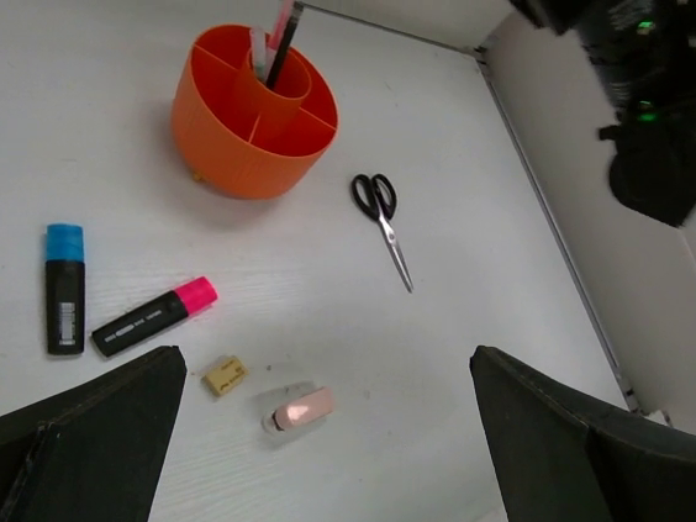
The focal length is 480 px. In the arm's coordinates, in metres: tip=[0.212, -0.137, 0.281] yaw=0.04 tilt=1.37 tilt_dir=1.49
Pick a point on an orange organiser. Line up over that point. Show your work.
Orange organiser: at (254, 111)
Going straight down, the gripper lands at: (153, 460)
Error right in the image ~ 0.021 m
Error up in the image ~ 0.282 m
Image right, in the arm's axes = (cos(yaw), sin(yaw)) = (cos(0.04), sin(0.04)) = (0.999, 0.040)
Image up, in the arm's axes = (-sin(yaw), cos(yaw)) = (-0.040, 0.999)
Move = error right * image right + error up * image up = 0.021 * (0.999, 0.040) + 0.282 * (-0.040, 0.999) = (0.010, 0.283) m
Goal = tip + move = (0.212, -0.137) + (0.010, 0.283) = (0.222, 0.146) m
Length of the move = sqrt(0.010**2 + 0.283**2) = 0.283 m
Already lined up (within 0.02 m)? 0.283 >= 0.02, so no
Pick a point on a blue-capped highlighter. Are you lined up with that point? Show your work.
Blue-capped highlighter: at (63, 288)
Going straight down, the gripper lands at: (153, 460)
Error right in the image ~ -0.087 m
Error up in the image ~ 0.117 m
Image right, in the arm's axes = (cos(yaw), sin(yaw)) = (cos(0.04), sin(0.04)) = (0.999, 0.040)
Image up, in the arm's axes = (-sin(yaw), cos(yaw)) = (-0.040, 0.999)
Move = error right * image right + error up * image up = -0.087 * (0.999, 0.040) + 0.117 * (-0.040, 0.999) = (-0.092, 0.113) m
Goal = tip + move = (0.212, -0.137) + (-0.092, 0.113) = (0.120, -0.024) m
Length of the move = sqrt((-0.092)**2 + 0.113**2) = 0.146 m
Lined up (within 0.02 m)? 0.146 >= 0.02, so no
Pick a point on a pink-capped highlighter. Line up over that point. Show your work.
Pink-capped highlighter: at (152, 319)
Going straight down, the gripper lands at: (153, 460)
Error right in the image ~ -0.021 m
Error up in the image ~ 0.107 m
Image right, in the arm's axes = (cos(yaw), sin(yaw)) = (cos(0.04), sin(0.04)) = (0.999, 0.040)
Image up, in the arm's axes = (-sin(yaw), cos(yaw)) = (-0.040, 0.999)
Move = error right * image right + error up * image up = -0.021 * (0.999, 0.040) + 0.107 * (-0.040, 0.999) = (-0.025, 0.106) m
Goal = tip + move = (0.212, -0.137) + (-0.025, 0.106) = (0.187, -0.031) m
Length of the move = sqrt((-0.025)**2 + 0.106**2) = 0.109 m
Already lined up (within 0.02 m)? 0.109 >= 0.02, so no
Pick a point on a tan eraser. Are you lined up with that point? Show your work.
Tan eraser: at (226, 373)
Going straight down, the gripper lands at: (153, 460)
Error right in the image ~ 0.046 m
Error up in the image ~ 0.073 m
Image right, in the arm's axes = (cos(yaw), sin(yaw)) = (cos(0.04), sin(0.04)) = (0.999, 0.040)
Image up, in the arm's axes = (-sin(yaw), cos(yaw)) = (-0.040, 0.999)
Move = error right * image right + error up * image up = 0.046 * (0.999, 0.040) + 0.073 * (-0.040, 0.999) = (0.043, 0.075) m
Goal = tip + move = (0.212, -0.137) + (0.043, 0.075) = (0.255, -0.062) m
Length of the move = sqrt(0.043**2 + 0.075**2) = 0.086 m
Lined up (within 0.02 m)? 0.086 >= 0.02, so no
